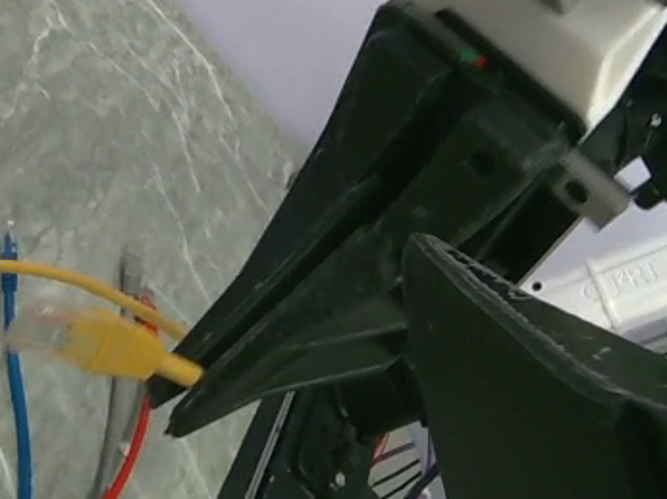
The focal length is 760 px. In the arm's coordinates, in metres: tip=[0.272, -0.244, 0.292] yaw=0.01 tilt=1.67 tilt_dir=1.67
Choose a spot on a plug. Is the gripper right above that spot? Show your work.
Plug: at (101, 345)
Spot straight below the gripper: (97, 317)
Error right in the picture ≈ 0.004 m
Error up in the picture ≈ -0.004 m
Picture right, in the arm's axes = (cos(yaw), sin(yaw)) = (cos(0.01), sin(0.01)) = (1.000, 0.010)
Picture up, in the arm's axes = (-sin(yaw), cos(yaw)) = (-0.010, 1.000)
Move = error right × picture right + error up × picture up = 0.004 × (1.000, 0.010) + (-0.004) × (-0.010, 1.000) = (0.004, -0.004) m
Target = tip + move = (0.272, -0.244) + (0.004, -0.004) = (0.276, -0.248) m
Length of the move = √(0.004² + (-0.004)²) = 0.006 m
Lined up (within 0.02 m)? 0.006 < 0.02, so yes
